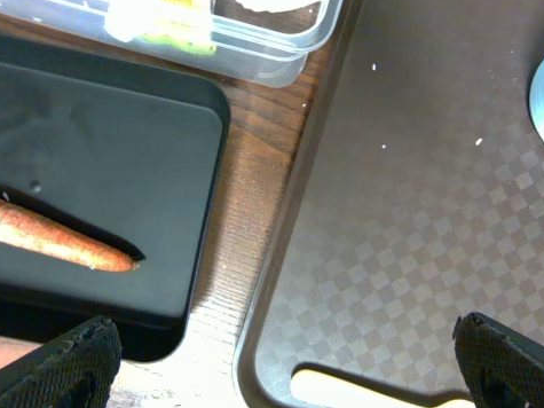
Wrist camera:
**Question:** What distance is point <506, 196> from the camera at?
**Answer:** Approximately 28.3 cm.

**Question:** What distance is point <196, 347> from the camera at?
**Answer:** Approximately 27.9 cm.

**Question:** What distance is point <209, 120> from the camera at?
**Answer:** Approximately 28.1 cm.

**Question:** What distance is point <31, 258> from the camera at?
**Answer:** Approximately 27.7 cm.

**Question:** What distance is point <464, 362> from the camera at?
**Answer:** Approximately 8.8 cm.

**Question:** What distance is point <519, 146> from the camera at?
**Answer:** Approximately 28.4 cm.

